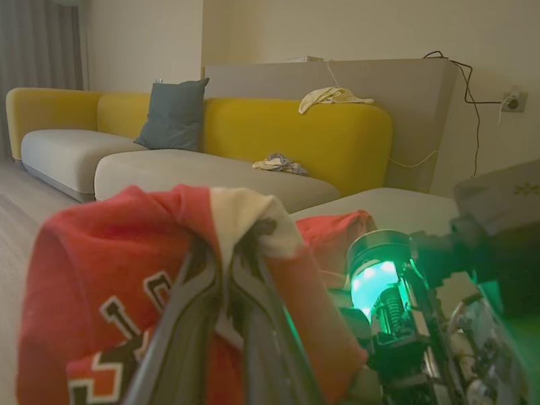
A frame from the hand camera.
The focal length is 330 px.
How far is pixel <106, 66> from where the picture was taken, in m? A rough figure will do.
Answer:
Roughly 3.1 m.
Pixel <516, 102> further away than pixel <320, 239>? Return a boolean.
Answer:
True
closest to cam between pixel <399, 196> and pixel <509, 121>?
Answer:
Should be pixel <399, 196>.
